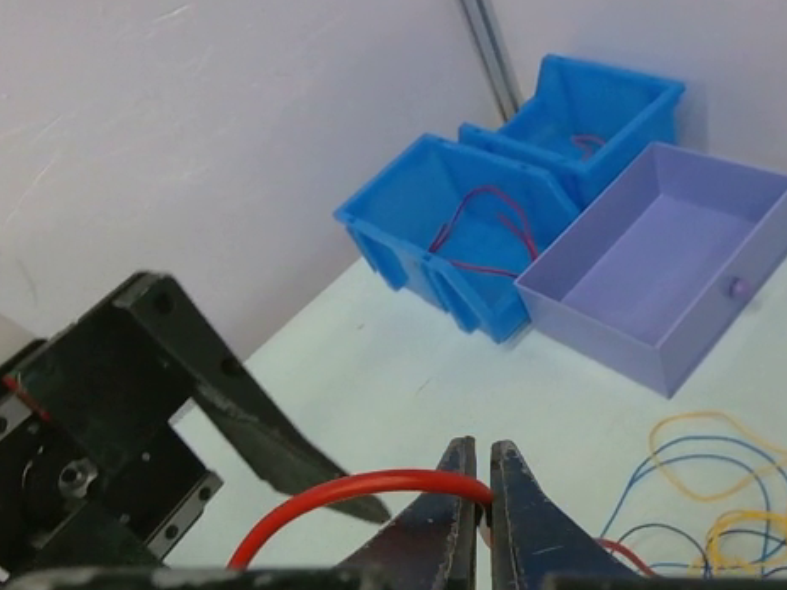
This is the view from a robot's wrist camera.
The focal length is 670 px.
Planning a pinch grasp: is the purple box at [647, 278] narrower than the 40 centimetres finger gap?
yes

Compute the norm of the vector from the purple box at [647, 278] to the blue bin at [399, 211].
30.2 centimetres

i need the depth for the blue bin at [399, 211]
77.7 centimetres

